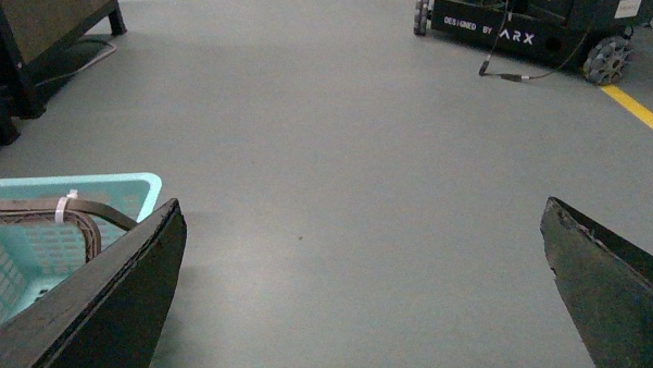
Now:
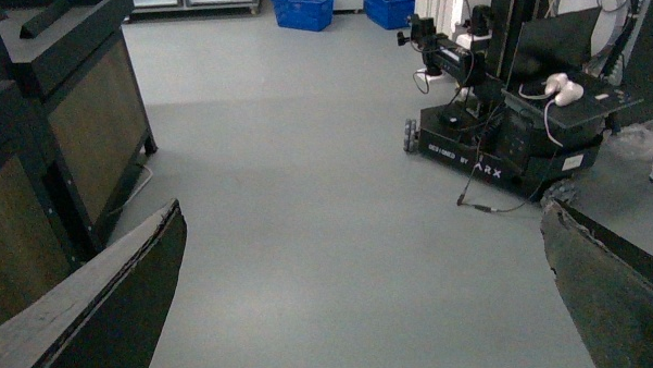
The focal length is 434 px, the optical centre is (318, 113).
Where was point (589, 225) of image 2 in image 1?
on the gripper
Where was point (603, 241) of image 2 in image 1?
on the gripper
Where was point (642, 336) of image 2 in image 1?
on the gripper
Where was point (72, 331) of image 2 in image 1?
on the gripper
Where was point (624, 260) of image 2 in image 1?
on the gripper
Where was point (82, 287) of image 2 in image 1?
on the gripper
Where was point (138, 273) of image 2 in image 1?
on the gripper
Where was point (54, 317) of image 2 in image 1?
on the gripper
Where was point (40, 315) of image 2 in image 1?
on the gripper
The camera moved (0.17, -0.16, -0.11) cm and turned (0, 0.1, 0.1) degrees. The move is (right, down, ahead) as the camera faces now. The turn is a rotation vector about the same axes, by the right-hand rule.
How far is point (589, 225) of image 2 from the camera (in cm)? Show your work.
In image 1: it moves with the camera, so can't triangulate
Estimated depth ≈ 8.7 cm
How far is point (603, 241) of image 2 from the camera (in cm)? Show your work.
In image 1: it moves with the camera, so can't triangulate
Estimated depth ≈ 8.2 cm
